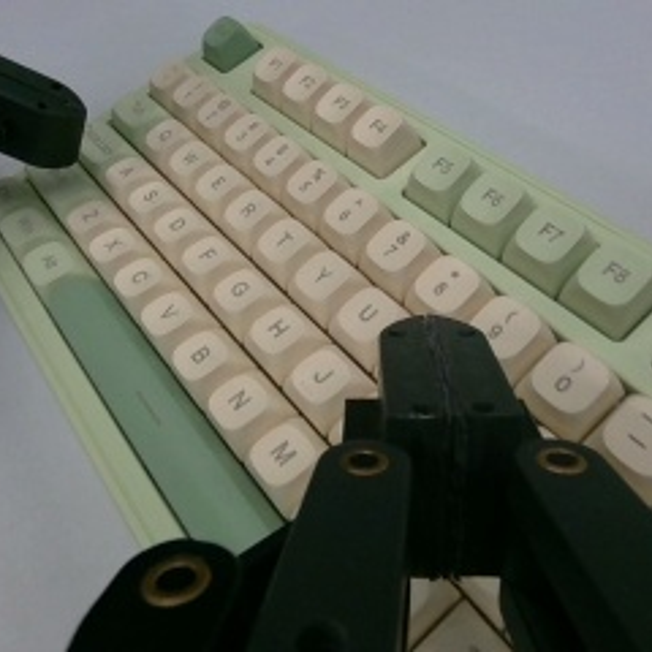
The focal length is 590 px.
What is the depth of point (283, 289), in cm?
16.8
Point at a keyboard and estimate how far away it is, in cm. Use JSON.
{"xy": [273, 215], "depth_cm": 17.7}
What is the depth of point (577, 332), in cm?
14.0
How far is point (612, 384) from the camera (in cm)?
12.5
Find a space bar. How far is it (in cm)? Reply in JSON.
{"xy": [215, 501], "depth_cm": 13.3}
